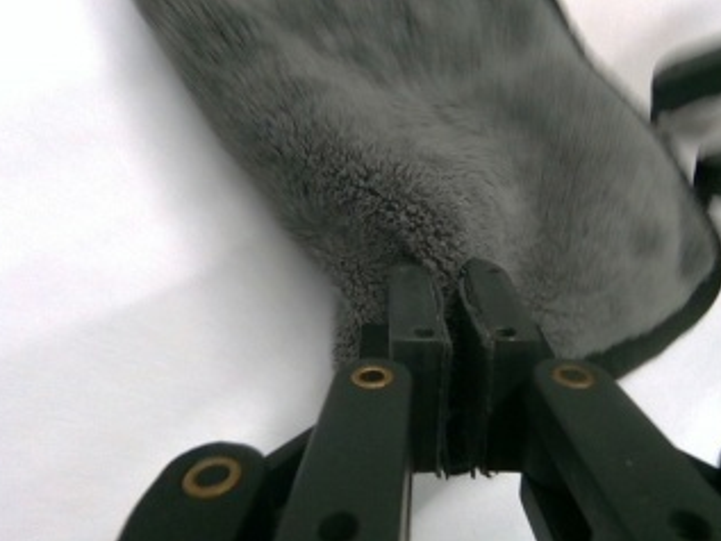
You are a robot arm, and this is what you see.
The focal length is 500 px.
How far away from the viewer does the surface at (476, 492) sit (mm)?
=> I'd estimate 142 millimeters.
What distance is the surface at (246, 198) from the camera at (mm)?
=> That's 160 millimeters.
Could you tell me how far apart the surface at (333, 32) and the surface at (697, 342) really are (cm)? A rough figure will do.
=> Around 18 centimeters.
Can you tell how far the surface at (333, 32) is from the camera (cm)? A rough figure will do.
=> Maybe 16 centimeters.
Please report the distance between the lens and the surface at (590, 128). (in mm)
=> Depth: 171 millimeters.
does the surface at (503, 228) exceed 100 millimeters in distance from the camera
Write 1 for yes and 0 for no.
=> 1
